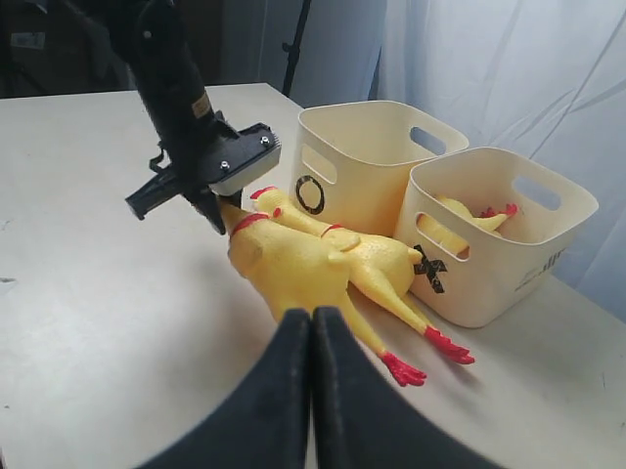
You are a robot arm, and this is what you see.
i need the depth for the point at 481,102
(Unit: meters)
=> roughly 0.917 m
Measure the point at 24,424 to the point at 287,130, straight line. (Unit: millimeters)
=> roughly 696 mm
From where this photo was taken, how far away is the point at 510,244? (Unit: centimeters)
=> roughly 50.3 cm
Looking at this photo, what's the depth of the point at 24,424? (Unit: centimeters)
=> roughly 39.9 cm
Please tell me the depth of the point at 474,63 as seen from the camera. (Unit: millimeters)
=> roughly 913 mm
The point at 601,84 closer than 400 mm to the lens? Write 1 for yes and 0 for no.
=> 0
